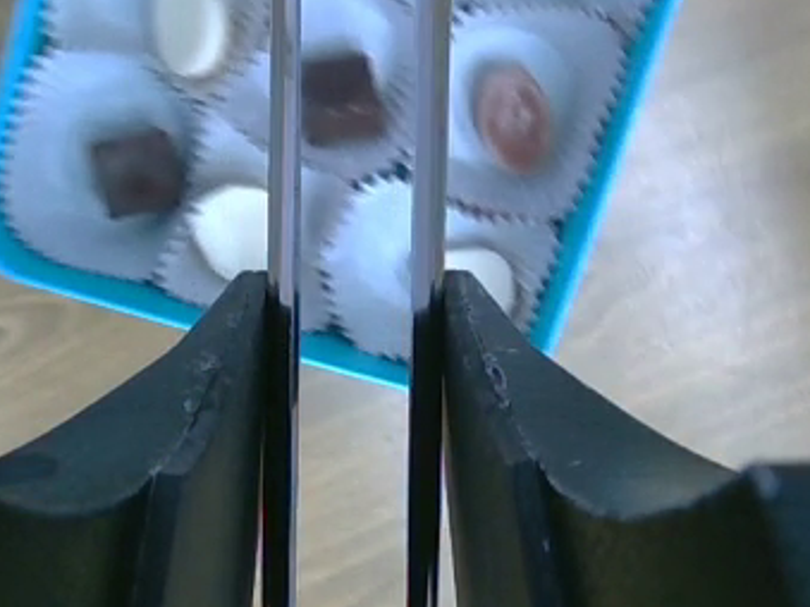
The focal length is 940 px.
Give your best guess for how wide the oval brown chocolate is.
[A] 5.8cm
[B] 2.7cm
[B] 2.7cm
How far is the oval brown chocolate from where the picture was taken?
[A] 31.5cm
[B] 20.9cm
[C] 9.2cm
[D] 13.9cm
[A] 31.5cm
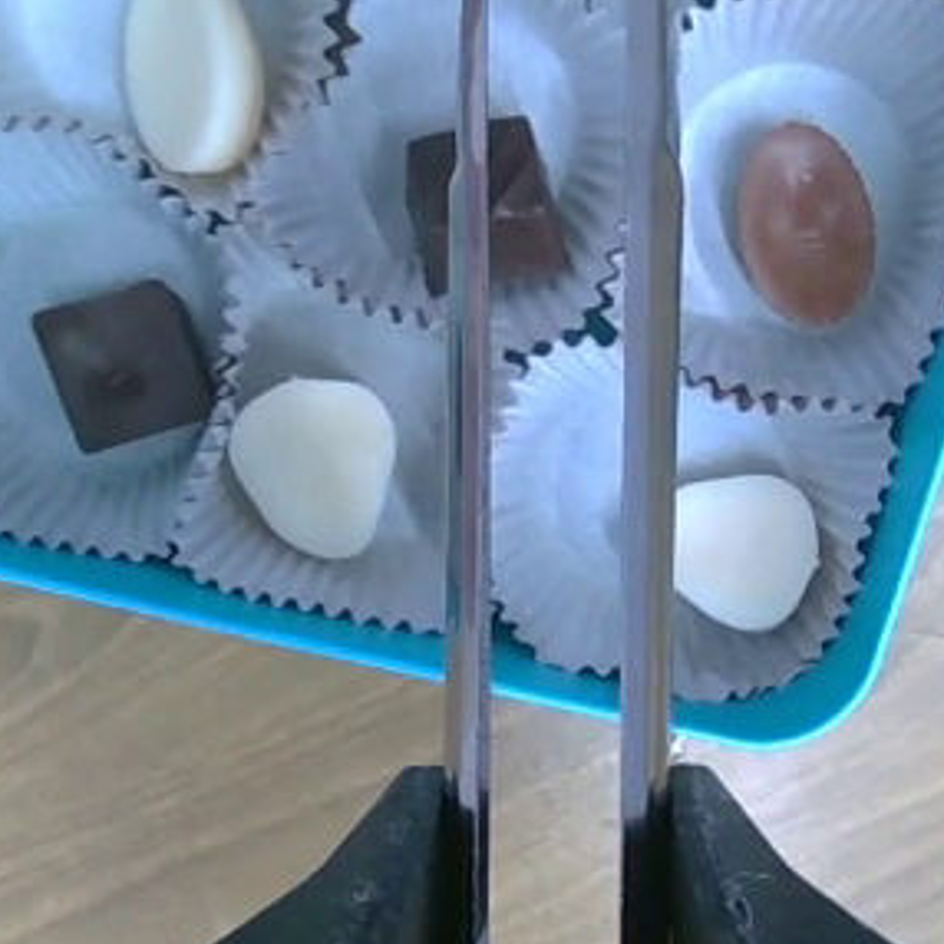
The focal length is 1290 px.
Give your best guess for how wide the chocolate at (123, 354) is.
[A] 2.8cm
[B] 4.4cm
[A] 2.8cm
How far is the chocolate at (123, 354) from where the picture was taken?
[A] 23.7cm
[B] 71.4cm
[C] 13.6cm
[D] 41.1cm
[A] 23.7cm
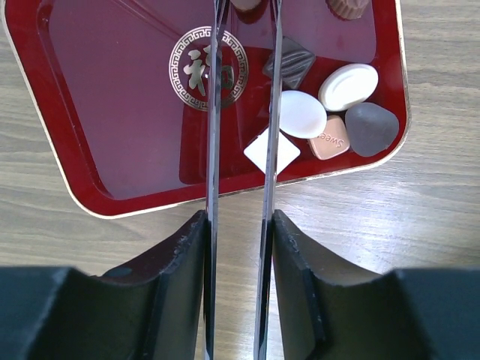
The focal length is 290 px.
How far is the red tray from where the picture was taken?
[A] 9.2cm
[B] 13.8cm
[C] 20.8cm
[C] 20.8cm
